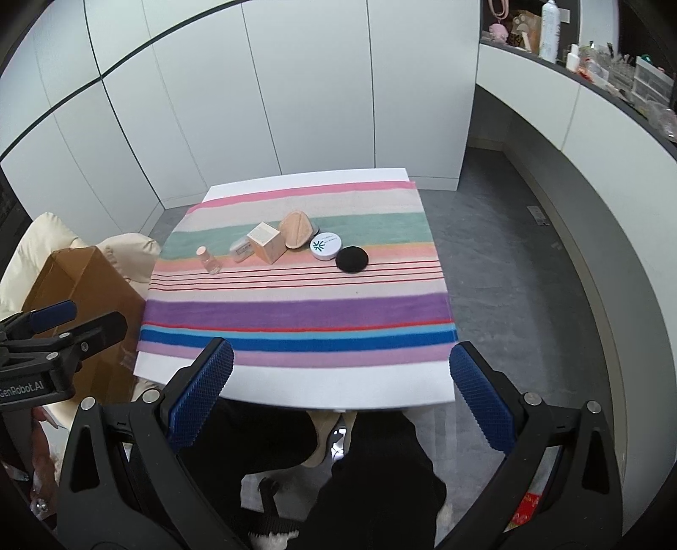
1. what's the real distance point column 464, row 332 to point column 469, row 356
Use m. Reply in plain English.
Measured point to point, point column 464, row 332 and point column 469, row 356 are 0.835m apart.
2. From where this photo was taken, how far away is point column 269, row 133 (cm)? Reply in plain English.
From the lens, point column 269, row 133 is about 106.2cm away.
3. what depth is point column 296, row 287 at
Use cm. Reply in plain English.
The z-distance from the camera to point column 296, row 287 is 43.5cm.
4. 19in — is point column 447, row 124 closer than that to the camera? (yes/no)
No.
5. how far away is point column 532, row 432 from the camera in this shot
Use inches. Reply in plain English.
From the viewpoint of this photo, point column 532, row 432 is 1.9in away.
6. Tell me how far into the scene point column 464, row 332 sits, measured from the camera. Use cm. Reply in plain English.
Point column 464, row 332 lies at roughly 81.0cm from the camera.
